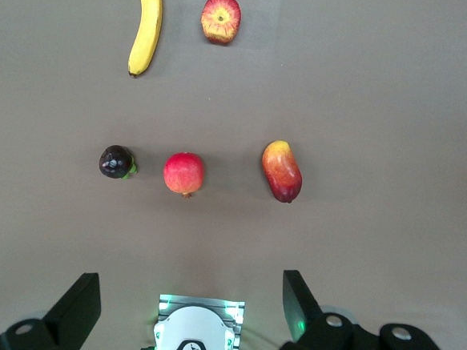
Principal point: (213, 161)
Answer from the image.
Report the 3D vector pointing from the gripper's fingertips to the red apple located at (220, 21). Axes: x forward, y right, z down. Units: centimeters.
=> 33.1, 2.2, -28.6
